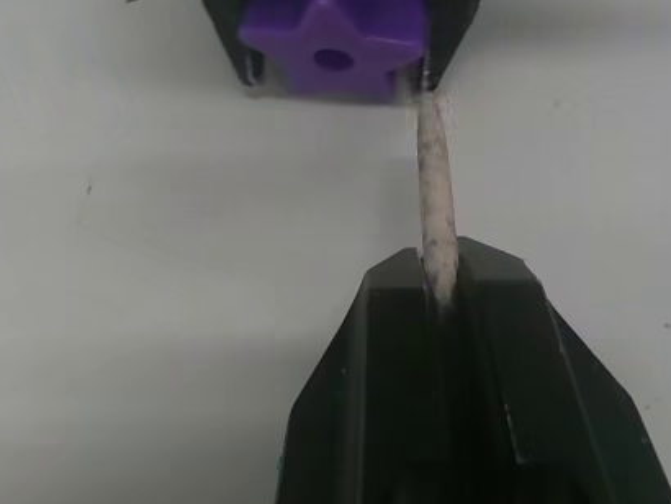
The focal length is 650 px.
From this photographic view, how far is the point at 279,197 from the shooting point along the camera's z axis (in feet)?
0.404

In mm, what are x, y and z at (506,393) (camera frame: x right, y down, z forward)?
(17, 14, 63)

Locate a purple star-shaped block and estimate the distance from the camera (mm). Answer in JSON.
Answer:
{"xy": [334, 12], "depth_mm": 105}

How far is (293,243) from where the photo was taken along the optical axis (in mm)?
120

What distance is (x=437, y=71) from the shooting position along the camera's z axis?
120 millimetres

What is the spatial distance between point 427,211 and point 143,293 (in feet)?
0.183

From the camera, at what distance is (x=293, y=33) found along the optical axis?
11.1 centimetres

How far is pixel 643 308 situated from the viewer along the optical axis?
0.362ft

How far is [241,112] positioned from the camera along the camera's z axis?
0.129 meters

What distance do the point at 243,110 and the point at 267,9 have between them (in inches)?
0.93

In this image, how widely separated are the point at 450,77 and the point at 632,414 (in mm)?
81

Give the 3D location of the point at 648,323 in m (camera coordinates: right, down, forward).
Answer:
(0.054, 0.012, 0.110)

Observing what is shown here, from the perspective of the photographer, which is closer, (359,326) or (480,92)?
(359,326)

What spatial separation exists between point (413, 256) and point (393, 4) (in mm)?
49

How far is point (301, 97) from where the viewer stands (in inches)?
5.08

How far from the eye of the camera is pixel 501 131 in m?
0.122

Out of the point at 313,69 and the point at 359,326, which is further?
the point at 313,69
